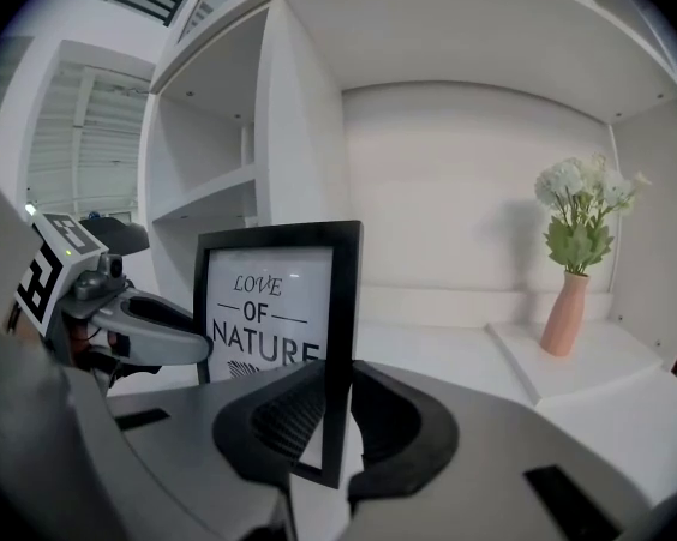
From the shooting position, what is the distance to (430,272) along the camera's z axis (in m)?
0.339

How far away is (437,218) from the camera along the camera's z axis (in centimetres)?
31.4

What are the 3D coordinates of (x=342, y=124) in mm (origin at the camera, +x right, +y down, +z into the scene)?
(7, -305, 321)

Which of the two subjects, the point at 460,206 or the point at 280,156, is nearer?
the point at 280,156

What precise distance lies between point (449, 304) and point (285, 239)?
348mm

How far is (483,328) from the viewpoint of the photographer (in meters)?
0.306

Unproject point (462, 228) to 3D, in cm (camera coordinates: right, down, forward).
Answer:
(23.7, -8.2, 30.2)

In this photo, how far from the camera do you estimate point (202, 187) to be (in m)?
0.162

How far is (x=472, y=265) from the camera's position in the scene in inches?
12.12

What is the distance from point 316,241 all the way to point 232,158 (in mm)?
426

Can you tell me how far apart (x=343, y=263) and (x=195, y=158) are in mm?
400

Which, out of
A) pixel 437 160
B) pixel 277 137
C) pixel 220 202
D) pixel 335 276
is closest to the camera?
pixel 335 276

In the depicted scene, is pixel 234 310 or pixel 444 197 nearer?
pixel 234 310

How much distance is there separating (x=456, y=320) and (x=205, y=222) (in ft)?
1.809

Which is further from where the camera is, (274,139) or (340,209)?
(340,209)

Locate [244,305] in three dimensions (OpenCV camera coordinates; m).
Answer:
(-0.073, 0.026, 0.130)

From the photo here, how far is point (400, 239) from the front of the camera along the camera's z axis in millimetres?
346

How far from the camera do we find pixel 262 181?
135 mm

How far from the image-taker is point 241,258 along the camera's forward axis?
0.436ft

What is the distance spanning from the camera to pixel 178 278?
0.273 metres

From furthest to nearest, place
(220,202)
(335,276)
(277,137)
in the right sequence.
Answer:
1. (220,202)
2. (277,137)
3. (335,276)

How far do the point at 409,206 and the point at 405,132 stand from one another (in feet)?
0.493

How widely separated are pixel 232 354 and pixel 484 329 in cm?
43.7
